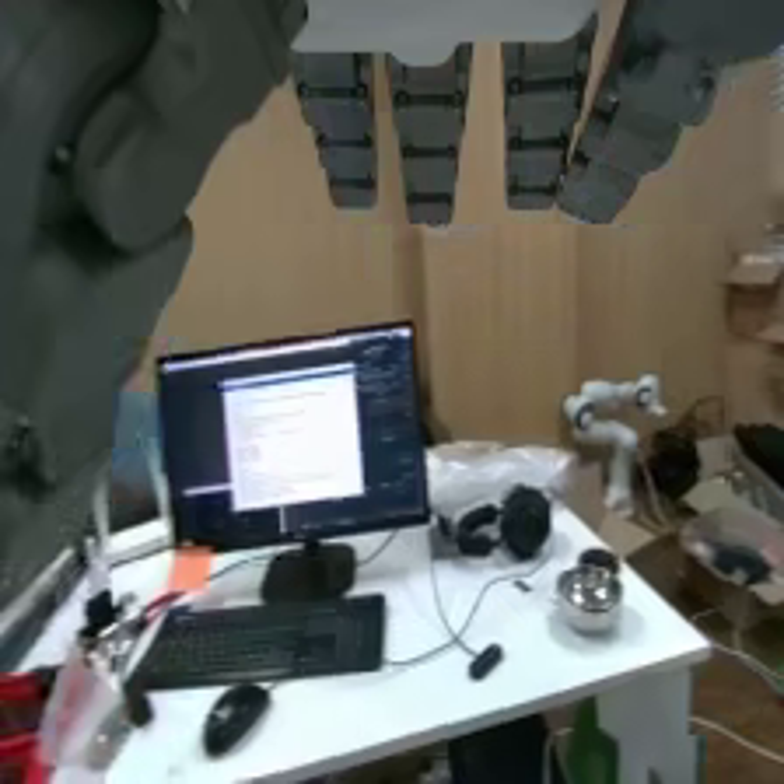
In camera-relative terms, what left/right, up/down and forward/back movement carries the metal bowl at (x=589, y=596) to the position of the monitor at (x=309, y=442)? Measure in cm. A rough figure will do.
left by 52 cm, then up by 19 cm, then forward by 18 cm
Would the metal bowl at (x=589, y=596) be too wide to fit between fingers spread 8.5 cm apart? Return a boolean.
true
